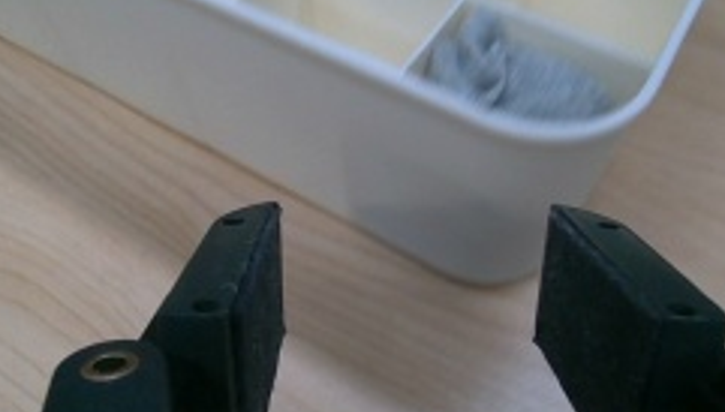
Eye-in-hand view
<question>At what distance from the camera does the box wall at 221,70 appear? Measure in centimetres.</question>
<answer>Roughly 17.2cm.</answer>
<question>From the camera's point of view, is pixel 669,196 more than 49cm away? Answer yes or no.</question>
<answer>No.</answer>
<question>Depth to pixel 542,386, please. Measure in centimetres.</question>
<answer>Roughly 17.6cm.</answer>
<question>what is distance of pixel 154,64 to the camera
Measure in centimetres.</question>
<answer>Roughly 19.2cm.</answer>
